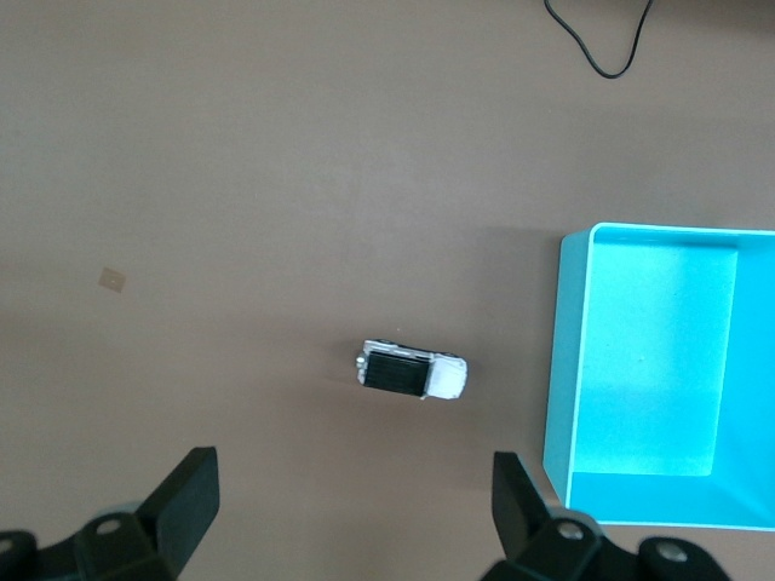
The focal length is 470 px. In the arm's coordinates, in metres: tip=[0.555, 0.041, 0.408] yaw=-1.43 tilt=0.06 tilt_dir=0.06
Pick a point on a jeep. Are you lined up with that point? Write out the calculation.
Jeep: pixel (412, 372)
Spot straight below the gripper: (377, 320)
Error right in the picture ≈ 0.038 m
Error up in the picture ≈ -0.051 m
Picture right, in the arm's axes = (cos(yaw), sin(yaw)) = (cos(-1.43), sin(-1.43)) = (0.140, -0.990)
Picture up, in the arm's axes = (-sin(yaw), cos(yaw)) = (0.990, 0.140)
Move = error right × picture right + error up × picture up = 0.038 × (0.140, -0.990) + (-0.051) × (0.990, 0.140) = (-0.045, -0.045) m
Goal = tip + move = (0.555, 0.041) + (-0.045, -0.045) = (0.510, -0.004) m
Distance to move = √((-0.045)² + (-0.045)²) = 0.064 m
Lined up (within 0.02 m)? 0.064 ≥ 0.02, so no
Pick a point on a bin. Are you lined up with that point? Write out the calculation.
Bin: pixel (575, 362)
Spot straight below the gripper: (377, 320)
Error right in the picture ≈ 0.210 m
Error up in the picture ≈ -0.037 m
Picture right, in the arm's axes = (cos(yaw), sin(yaw)) = (cos(-1.43), sin(-1.43)) = (0.140, -0.990)
Picture up, in the arm's axes = (-sin(yaw), cos(yaw)) = (0.990, 0.140)
Move = error right × picture right + error up × picture up = 0.210 × (0.140, -0.990) + (-0.037) × (0.990, 0.140) = (-0.007, -0.213) m
Goal = tip + move = (0.555, 0.041) + (-0.007, -0.213) = (0.548, -0.172) m
Distance to move = √((-0.007)² + (-0.213)²) = 0.213 m
Lined up (within 0.02 m)? 0.213 ≥ 0.02, so no
